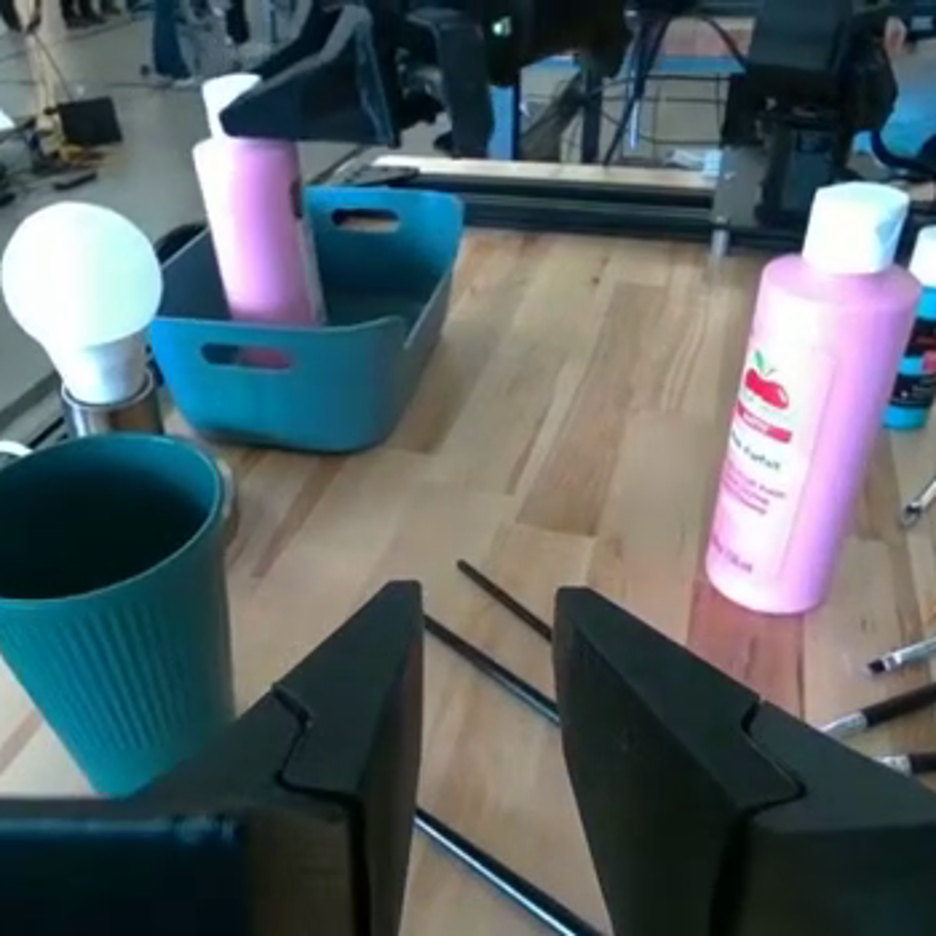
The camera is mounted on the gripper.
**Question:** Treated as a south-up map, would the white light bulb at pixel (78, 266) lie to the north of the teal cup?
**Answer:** no

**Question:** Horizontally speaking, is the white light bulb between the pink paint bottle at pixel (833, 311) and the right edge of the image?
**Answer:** no

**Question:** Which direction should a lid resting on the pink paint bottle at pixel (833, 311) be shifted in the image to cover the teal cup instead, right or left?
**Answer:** left

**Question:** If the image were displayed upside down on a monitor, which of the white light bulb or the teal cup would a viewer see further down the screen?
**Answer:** the white light bulb

